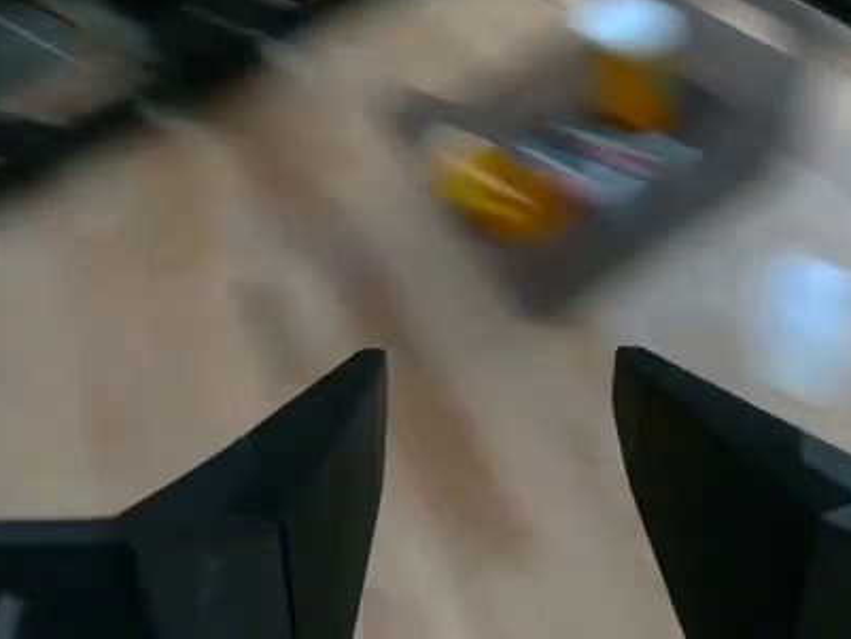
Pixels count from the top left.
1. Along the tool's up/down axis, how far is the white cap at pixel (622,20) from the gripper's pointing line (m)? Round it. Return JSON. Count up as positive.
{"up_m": 0.04}
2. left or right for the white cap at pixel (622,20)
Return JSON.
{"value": "right"}
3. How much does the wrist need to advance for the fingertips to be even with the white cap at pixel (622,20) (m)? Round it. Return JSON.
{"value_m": 0.30}
